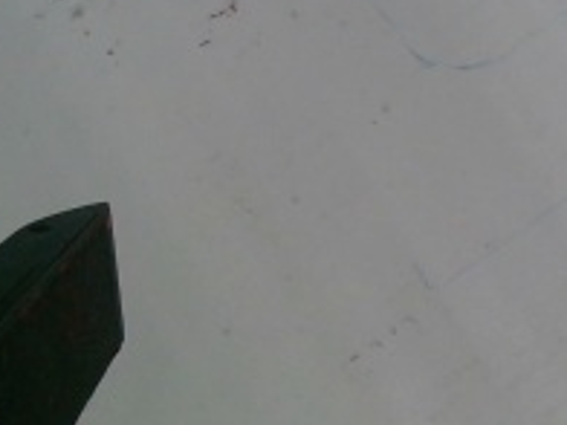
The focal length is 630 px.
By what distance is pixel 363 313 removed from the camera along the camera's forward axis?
0.918ft

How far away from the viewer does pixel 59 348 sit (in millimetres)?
80

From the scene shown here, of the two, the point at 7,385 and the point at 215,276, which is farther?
the point at 215,276

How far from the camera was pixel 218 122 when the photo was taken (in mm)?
282

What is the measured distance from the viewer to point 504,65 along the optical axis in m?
0.28

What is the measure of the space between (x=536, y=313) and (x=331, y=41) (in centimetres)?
15.5

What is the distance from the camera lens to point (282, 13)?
0.28 meters

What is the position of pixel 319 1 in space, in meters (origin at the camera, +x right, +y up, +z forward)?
(0.017, 0.096, 0.283)

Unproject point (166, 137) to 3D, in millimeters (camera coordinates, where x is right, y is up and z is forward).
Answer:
(-51, 33, 282)

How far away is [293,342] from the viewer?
28.0 cm

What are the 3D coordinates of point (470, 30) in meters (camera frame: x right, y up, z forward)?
(0.087, 0.084, 0.282)

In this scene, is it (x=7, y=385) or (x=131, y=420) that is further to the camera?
(x=131, y=420)

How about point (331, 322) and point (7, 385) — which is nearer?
point (7, 385)

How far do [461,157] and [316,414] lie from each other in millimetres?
132

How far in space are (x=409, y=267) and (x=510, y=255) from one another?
4.7 cm

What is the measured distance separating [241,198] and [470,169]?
104 millimetres

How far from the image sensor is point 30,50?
0.28m

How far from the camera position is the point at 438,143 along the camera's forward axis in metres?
0.28

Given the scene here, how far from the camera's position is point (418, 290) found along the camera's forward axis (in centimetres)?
28.0

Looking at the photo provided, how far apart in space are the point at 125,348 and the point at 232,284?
0.05m

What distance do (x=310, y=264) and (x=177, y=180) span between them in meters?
0.07
